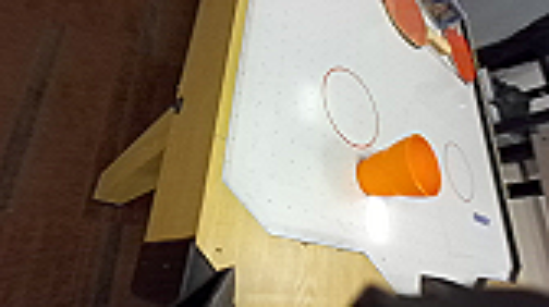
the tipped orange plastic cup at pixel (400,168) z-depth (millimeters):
340
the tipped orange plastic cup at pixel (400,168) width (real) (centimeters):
6.2
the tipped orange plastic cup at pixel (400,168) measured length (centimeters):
10.0
